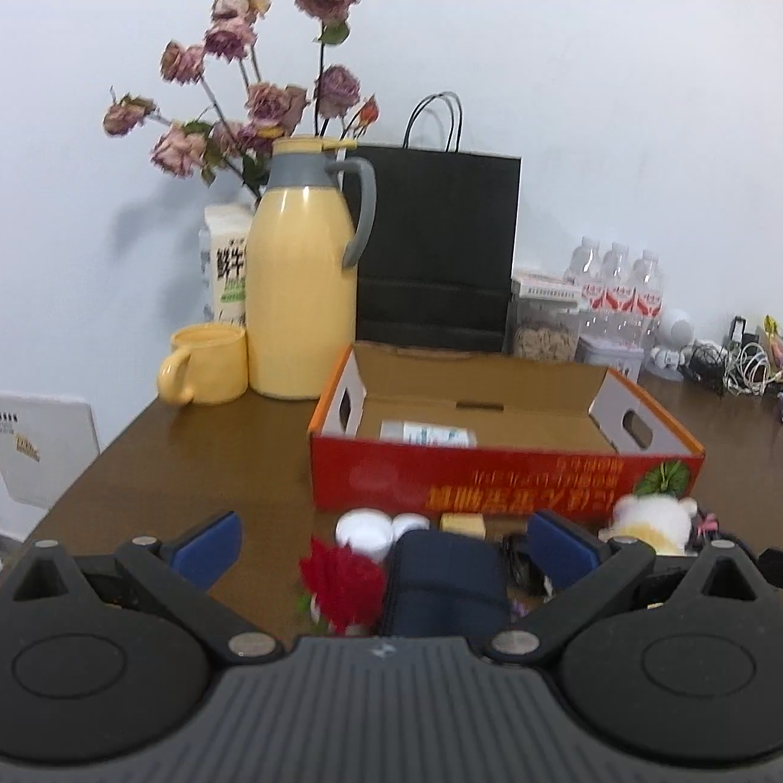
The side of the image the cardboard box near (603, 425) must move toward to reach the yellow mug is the left.
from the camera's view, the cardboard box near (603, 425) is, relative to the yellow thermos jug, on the right.
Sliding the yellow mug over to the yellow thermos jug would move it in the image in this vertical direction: up.
